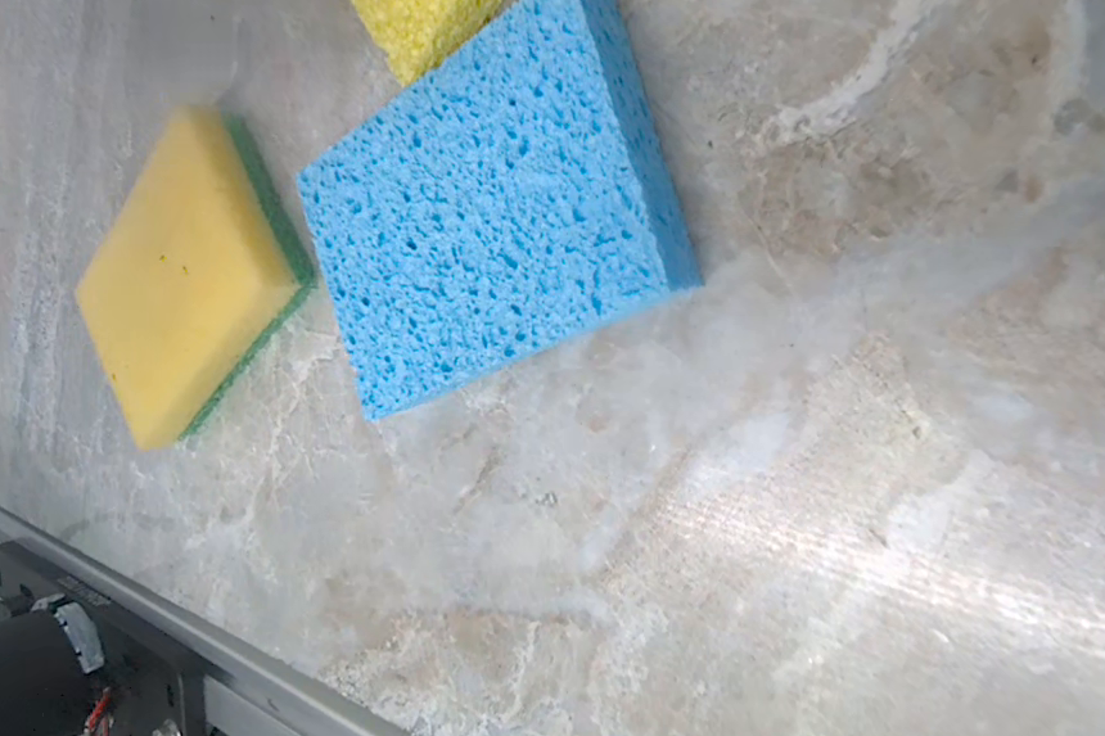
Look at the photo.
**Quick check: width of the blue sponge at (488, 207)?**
78 millimeters

